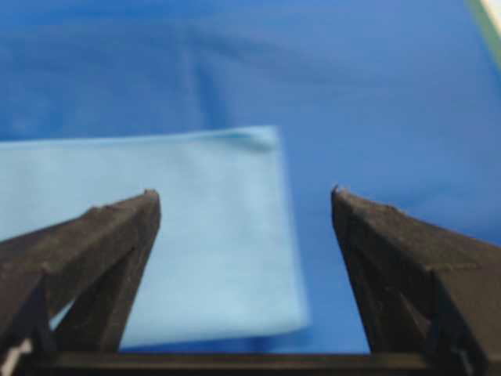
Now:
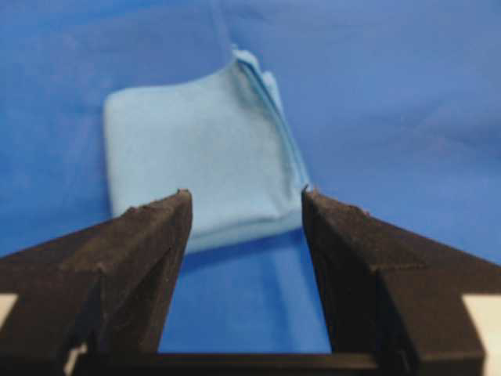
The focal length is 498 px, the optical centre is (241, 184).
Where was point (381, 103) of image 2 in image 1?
[369, 188]
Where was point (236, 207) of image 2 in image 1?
[185, 303]
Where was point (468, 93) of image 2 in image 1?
[466, 190]
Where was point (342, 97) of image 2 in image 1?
[325, 174]
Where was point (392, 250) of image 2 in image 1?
on the gripper
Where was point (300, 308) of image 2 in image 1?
out of view
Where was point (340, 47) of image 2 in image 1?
[330, 109]
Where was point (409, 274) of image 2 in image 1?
on the gripper
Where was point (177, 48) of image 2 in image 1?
[137, 79]
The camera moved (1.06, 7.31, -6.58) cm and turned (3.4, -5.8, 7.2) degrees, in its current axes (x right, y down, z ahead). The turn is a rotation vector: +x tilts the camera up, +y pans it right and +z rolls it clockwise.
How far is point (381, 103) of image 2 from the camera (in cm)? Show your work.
Same point in image 1: (369, 188)
Lens distortion: small
With the camera's turn undone = (369, 188) rotated by (-3.4, 5.8, -7.2) degrees = (426, 198)
Parallax in y = 198 - 103 = 95 px
Pixels from centre = 198 - 184 = 14 px
Depth = (focal length * move down - pixels from centre * move ahead) / parallax = (498 * 7.31 - 14 * (-6.58)) / 95 = (3640.38 - (-92.12)) / 95 = 3732.5 / 95 = 39.3 cm
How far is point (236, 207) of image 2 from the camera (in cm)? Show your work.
Same point in image 1: (185, 303)
Lens distortion: small
With the camera's turn undone = (185, 303) rotated by (-3.4, 5.8, -7.2) degrees = (252, 337)
Parallax in y = 337 - 207 = 130 px
Pixels from centre = 337 - 184 = 153 px
Depth = (focal length * move down - pixels from centre * move ahead) / parallax = (498 * 7.31 - 153 * (-6.58)) / 130 = (3640.38 - (-1006.74)) / 130 = 4647.12 / 130 = 35.7 cm
